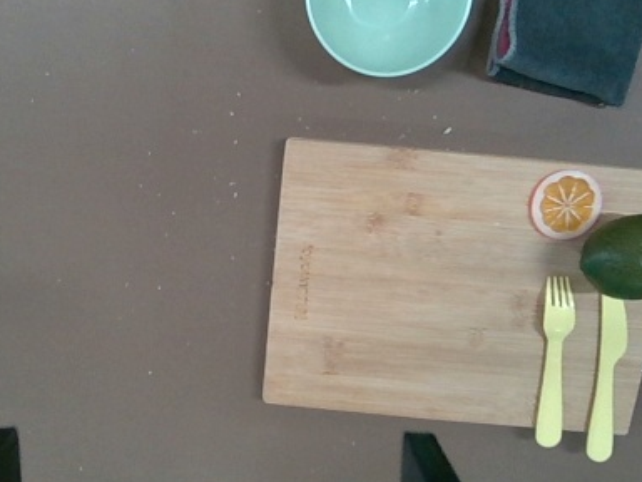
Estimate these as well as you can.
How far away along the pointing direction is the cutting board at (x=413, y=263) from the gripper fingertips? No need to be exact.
Still 38 cm.
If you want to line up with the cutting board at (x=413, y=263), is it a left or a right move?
Right, no doubt.
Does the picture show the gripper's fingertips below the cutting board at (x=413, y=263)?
Yes.
